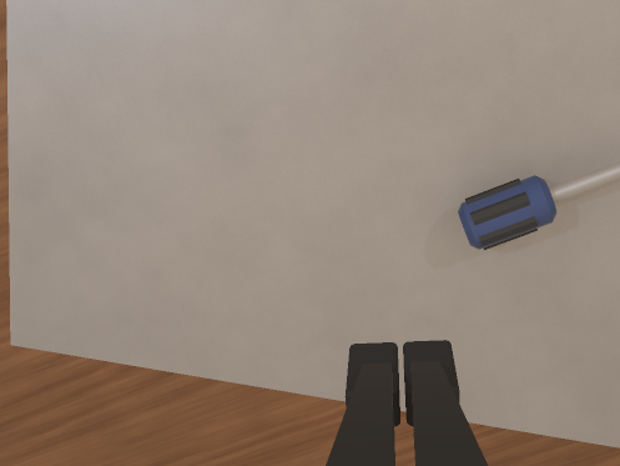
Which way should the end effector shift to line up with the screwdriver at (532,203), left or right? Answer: right
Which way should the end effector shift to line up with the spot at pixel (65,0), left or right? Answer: left
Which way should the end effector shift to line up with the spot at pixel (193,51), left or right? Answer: left
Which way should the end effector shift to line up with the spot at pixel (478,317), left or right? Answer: right
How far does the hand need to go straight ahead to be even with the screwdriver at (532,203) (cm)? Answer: around 17 cm
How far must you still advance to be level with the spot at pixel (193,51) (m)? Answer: around 0.19 m
